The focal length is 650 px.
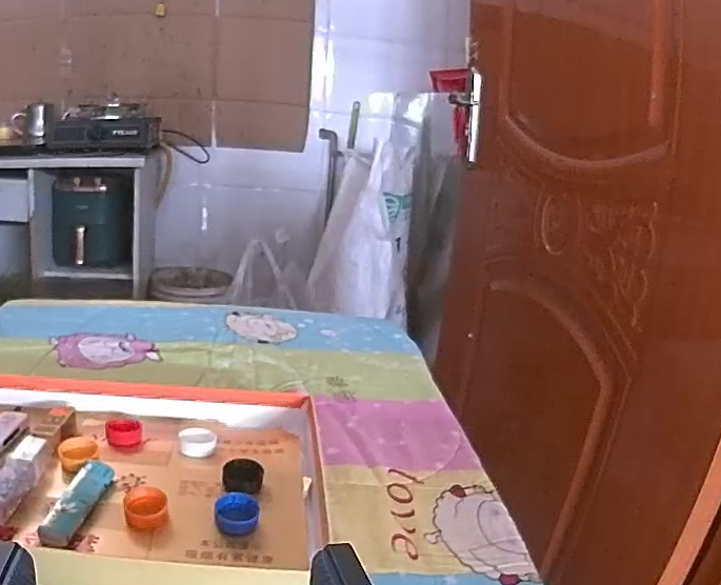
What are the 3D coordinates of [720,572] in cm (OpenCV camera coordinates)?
(40.5, 26.5, 57.1)

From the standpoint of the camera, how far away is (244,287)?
1.584m

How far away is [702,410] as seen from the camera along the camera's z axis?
60.1 centimetres

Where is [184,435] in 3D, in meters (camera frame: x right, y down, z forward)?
(-0.138, 0.113, 0.493)

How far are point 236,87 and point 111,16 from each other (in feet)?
1.741

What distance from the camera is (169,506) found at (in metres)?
0.415

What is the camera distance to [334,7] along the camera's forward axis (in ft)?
7.347

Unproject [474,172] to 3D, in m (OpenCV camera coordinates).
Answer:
(0.229, -0.236, 1.254)

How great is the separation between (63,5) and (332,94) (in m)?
1.033

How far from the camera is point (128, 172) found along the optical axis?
1.907 meters

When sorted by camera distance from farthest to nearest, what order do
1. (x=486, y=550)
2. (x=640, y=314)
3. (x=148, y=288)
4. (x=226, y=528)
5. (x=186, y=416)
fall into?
(x=148, y=288)
(x=640, y=314)
(x=186, y=416)
(x=486, y=550)
(x=226, y=528)

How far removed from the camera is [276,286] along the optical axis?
1607mm

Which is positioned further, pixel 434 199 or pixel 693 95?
pixel 434 199

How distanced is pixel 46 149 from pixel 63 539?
1.656 meters

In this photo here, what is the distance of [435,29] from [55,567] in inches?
93.16

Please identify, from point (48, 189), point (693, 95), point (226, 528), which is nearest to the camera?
point (226, 528)

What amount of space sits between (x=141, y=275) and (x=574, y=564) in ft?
5.124

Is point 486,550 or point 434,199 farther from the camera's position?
point 434,199

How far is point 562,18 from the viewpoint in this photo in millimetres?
889

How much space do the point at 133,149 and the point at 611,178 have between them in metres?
1.400

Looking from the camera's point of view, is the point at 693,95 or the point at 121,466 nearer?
the point at 121,466

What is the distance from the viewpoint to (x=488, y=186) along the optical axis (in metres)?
1.189

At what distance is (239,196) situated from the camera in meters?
2.316
